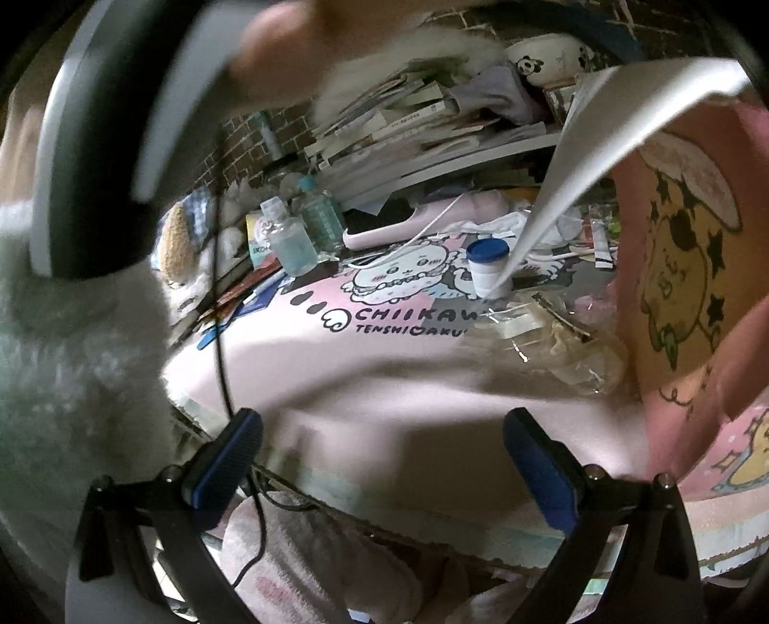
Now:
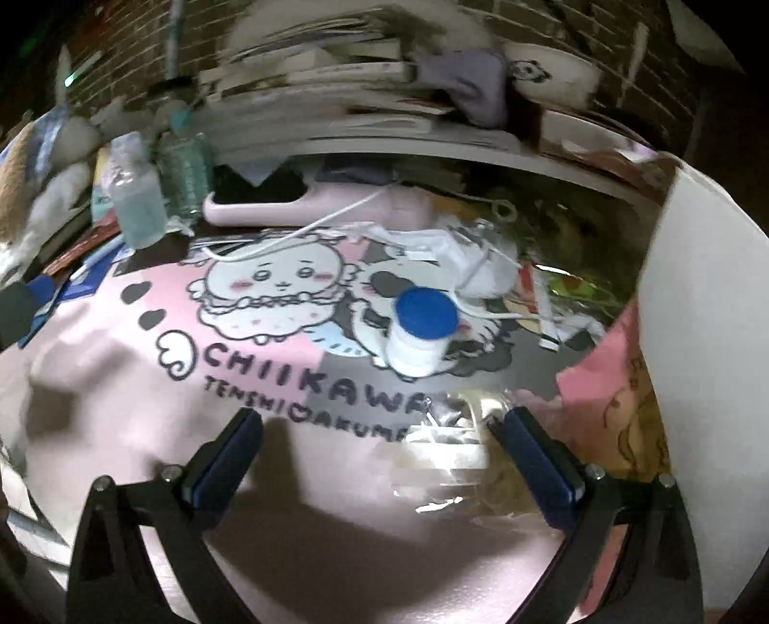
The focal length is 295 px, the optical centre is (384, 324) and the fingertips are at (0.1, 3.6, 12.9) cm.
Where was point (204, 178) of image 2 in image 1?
[337, 221]
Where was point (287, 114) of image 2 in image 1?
[382, 163]
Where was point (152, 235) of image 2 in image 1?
[307, 265]
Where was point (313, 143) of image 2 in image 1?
[407, 178]
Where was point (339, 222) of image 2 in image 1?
[441, 227]
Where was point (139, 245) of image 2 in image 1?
[298, 273]
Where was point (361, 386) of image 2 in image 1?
[458, 311]
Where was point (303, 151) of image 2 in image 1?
[402, 185]
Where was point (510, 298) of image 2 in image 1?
[573, 244]
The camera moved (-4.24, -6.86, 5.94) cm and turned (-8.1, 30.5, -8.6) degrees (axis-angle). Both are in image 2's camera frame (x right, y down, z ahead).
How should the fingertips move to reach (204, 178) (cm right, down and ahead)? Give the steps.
Same point in image 1: (337, 221)
Lens distortion: too large to triangulate
Estimated depth ≈ 21.9 cm
Right of the camera ≈ -17.4 cm
Down from the camera ≈ -14.1 cm
Offset = (right, down, depth) - fingertips = (-17.4, -14.1, 21.9) - (0.1, 3.6, 12.9) = (-17.5, -17.7, 9.0) cm
Would closing now pinch that exact spot? no
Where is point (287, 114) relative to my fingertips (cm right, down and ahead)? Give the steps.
Same point in image 1: (382, 163)
Lens distortion: too large to triangulate
Estimated depth ≈ 21.4 cm
Right of the camera ≈ -9.1 cm
Down from the camera ≈ -19.8 cm
Offset = (right, down, depth) - fingertips = (-9.1, -19.8, 21.4) - (0.1, 3.6, 12.9) = (-9.2, -23.4, 8.5) cm
Would closing now pinch that exact spot? no
